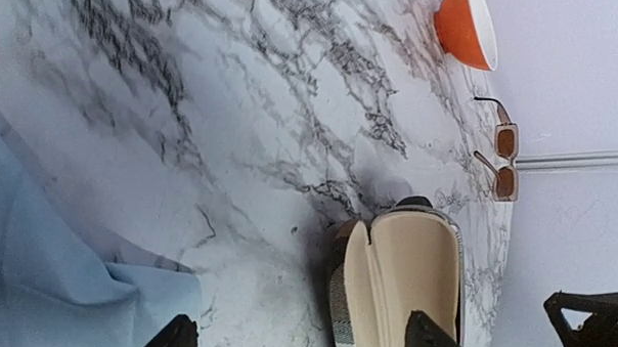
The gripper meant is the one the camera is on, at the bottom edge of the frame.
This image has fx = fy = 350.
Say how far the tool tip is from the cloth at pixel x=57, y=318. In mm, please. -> 80
